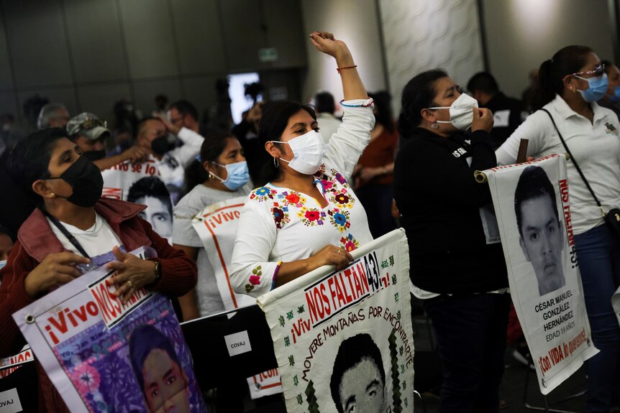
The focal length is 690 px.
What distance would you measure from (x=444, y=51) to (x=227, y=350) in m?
8.50

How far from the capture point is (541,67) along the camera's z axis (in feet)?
11.1

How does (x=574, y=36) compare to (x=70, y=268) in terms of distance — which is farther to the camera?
(x=574, y=36)

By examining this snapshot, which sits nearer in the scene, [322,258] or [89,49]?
[322,258]

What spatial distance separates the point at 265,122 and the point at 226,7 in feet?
36.8

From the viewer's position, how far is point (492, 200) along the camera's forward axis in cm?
258

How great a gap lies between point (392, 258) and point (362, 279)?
0.18m

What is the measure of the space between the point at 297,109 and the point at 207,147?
1271 millimetres

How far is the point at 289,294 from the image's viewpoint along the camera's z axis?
2.10 meters

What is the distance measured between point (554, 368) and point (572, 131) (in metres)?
1.08

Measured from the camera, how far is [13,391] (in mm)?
2486

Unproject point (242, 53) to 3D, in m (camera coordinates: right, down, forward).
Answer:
(-1.31, -2.95, 13.26)

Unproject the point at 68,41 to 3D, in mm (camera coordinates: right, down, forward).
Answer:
(-4082, -2799, 11641)

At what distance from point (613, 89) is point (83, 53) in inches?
374

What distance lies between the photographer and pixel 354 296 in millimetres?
2303

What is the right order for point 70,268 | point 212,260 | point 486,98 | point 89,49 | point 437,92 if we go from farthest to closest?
point 89,49, point 486,98, point 212,260, point 437,92, point 70,268

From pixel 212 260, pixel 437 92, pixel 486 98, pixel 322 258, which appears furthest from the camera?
pixel 486 98

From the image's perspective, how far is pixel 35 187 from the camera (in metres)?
2.10

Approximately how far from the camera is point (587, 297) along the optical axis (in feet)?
10.2

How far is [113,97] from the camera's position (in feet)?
39.5

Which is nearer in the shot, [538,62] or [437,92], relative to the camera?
[437,92]

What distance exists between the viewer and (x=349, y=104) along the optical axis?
2812 millimetres

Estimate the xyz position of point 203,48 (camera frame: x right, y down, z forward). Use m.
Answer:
(-1.99, -2.97, 12.90)
